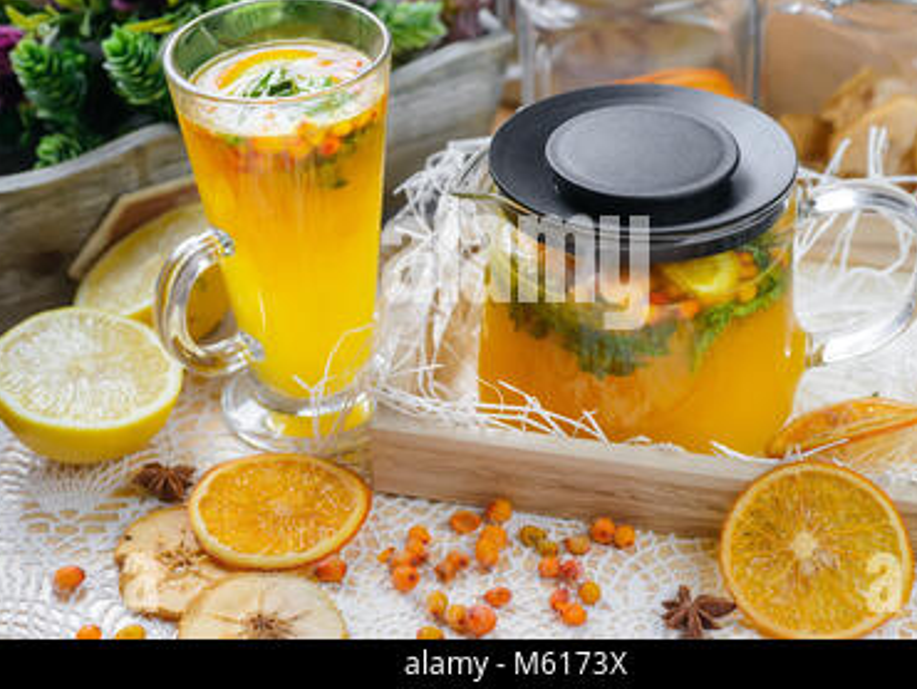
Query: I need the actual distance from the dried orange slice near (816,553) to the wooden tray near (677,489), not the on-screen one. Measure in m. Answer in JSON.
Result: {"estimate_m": 0.051}
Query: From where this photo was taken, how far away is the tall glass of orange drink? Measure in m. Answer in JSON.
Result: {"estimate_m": 0.689}
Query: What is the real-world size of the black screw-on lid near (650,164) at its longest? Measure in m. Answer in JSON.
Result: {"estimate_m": 0.099}
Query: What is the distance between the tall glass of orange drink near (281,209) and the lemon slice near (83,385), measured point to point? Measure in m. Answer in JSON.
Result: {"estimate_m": 0.102}
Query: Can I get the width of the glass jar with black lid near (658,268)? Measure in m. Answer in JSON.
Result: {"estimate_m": 0.151}
